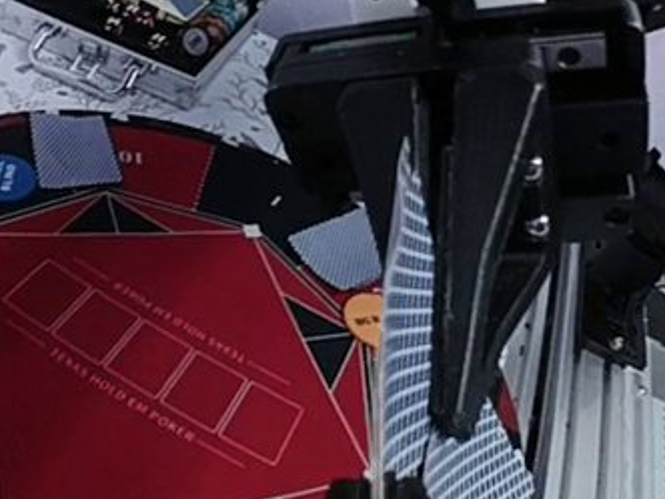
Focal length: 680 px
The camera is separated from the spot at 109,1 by 644 mm.
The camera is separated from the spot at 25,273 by 395 mm.
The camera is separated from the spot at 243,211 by 511 mm.
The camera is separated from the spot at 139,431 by 351 mm.
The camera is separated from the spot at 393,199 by 148 mm.
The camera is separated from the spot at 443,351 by 131 mm.
